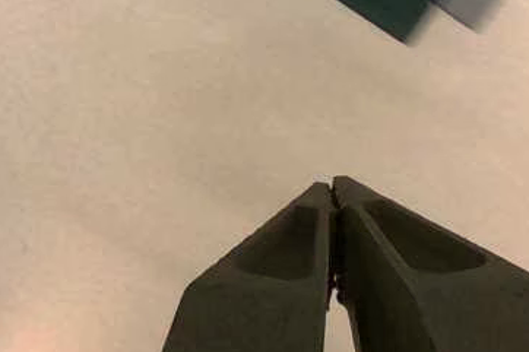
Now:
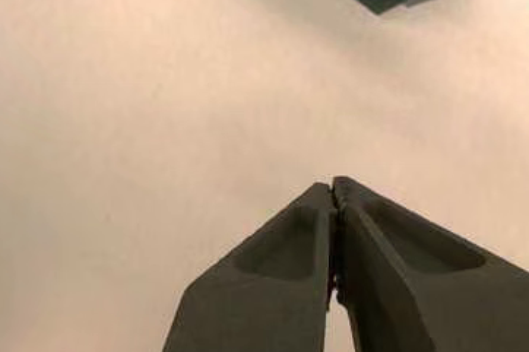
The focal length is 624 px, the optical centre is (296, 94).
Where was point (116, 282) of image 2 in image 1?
[46, 326]
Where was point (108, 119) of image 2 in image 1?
[9, 108]
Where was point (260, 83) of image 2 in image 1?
[229, 52]
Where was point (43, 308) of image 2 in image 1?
out of view
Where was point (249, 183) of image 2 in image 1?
[220, 195]
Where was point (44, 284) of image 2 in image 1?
out of view
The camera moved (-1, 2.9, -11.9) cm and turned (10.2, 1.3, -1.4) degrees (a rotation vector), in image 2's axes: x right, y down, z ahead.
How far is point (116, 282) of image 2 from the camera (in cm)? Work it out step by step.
In image 1: (46, 326)
Lens distortion: small
Corrected for the turn = (46, 326) rotated by (-10.2, -1.3, 1.4) degrees = (-1, 459)
Shift in y = 459 − 282 = 177 px
Pixels from centre = 459 − 94 = 365 px
Depth = (focal length × move down − pixels from centre × move ahead) / shift = (624 × 2.9 − 365 × (-11.9)) / 177 = (1809.6 − (-4343.5)) / 177 = 6153.1 / 177 = 34.8 cm
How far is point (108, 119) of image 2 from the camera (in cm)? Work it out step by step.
In image 1: (9, 108)
Lens distortion: small
Corrected for the turn = (9, 108) rotated by (-10.2, -1.3, 1.4) degrees = (-16, 214)
Shift in x = -16 − 108 = -124 px
Pixels from centre = -16 − 296 = -312 px
Depth = (focal length × move right − pixels from centre × move ahead) / shift = (624 × (-1) − (-312) × (-11.9)) / (-124) = (-624 − 3712.8) / (-124) = -4336.8 / (-124) = 35.0 cm
